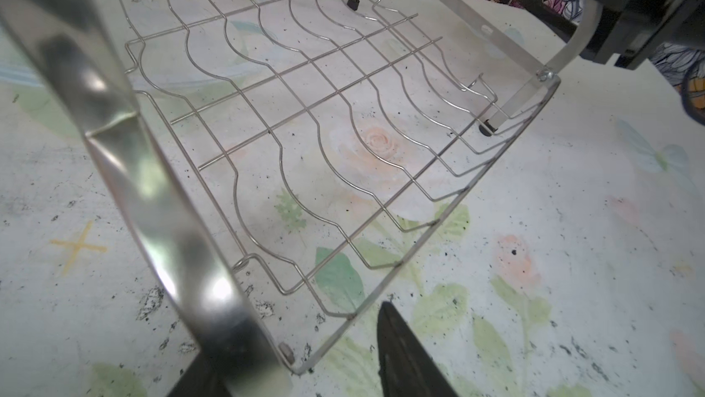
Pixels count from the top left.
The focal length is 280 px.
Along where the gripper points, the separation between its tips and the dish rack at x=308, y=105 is 20.9 centimeters.
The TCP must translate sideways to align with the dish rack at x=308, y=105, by 0.2 centimeters to the left.
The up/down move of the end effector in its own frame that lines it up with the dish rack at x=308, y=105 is 1.0 centimeters up.
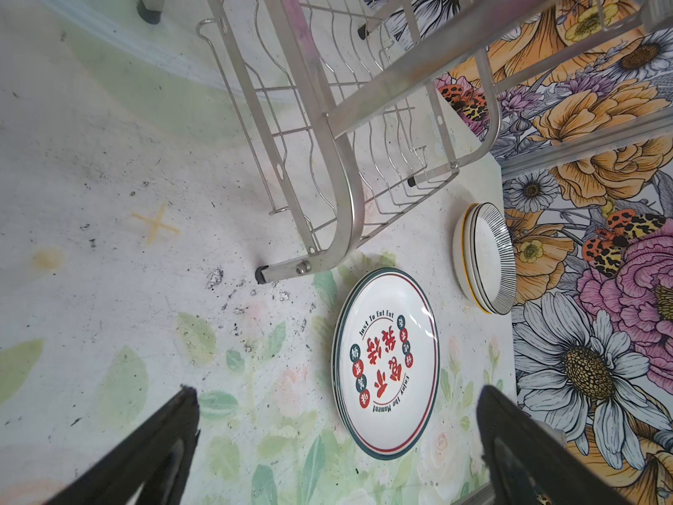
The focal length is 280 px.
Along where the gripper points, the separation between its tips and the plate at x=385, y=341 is 20.5 centimeters.
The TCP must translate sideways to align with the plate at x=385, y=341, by 6.0 centimeters to the right.
